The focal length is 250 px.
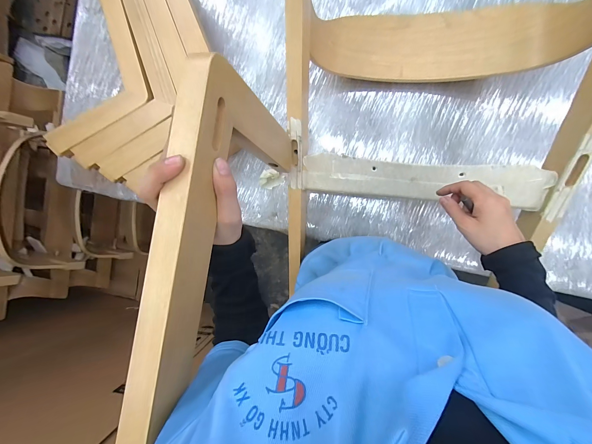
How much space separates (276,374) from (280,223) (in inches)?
19.38

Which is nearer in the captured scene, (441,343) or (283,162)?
(441,343)

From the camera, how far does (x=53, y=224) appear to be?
1.12 metres

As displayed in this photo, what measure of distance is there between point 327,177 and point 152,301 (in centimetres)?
41.3

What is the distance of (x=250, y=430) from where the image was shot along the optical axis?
15.0 centimetres

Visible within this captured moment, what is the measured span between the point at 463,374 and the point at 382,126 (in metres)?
0.58

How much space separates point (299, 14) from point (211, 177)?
35.8cm

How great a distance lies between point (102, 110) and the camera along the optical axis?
69.3 centimetres

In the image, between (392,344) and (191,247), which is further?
(191,247)

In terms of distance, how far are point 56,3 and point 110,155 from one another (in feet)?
5.13

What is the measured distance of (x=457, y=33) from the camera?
0.54 m

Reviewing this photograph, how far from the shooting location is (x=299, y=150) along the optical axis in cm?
50.6

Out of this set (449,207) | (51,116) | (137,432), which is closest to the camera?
(137,432)

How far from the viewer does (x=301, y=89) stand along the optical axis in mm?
458

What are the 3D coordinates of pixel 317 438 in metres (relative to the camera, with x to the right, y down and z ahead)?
(0.012, 0.122, 0.141)

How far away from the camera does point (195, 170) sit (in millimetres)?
205

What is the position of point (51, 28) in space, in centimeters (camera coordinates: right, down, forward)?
(-137.8, -109.2, 140.7)

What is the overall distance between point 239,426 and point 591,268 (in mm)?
790

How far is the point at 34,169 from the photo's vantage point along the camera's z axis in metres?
1.12

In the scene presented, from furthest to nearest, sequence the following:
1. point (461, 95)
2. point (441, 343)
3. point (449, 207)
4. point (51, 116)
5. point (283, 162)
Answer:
point (51, 116) → point (461, 95) → point (283, 162) → point (449, 207) → point (441, 343)

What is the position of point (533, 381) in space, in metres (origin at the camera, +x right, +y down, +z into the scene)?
(0.139, 0.093, 0.146)

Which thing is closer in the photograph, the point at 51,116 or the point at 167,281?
the point at 167,281

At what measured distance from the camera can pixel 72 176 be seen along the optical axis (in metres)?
0.77
